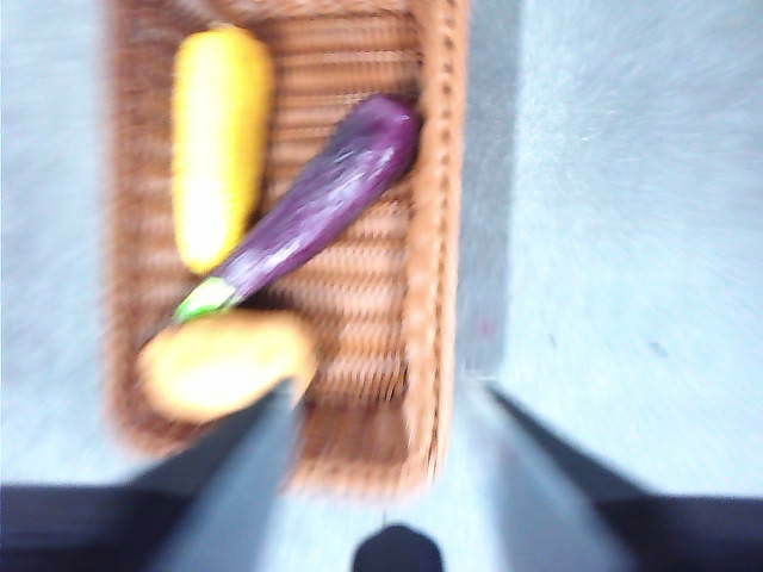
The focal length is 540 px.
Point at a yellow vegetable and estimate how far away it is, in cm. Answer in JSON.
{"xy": [223, 66], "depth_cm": 27.8}
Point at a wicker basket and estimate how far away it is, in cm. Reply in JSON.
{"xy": [377, 294], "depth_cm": 31.5}
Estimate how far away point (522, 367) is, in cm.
30.6
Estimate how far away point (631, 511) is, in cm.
6.2
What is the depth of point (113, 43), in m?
0.28
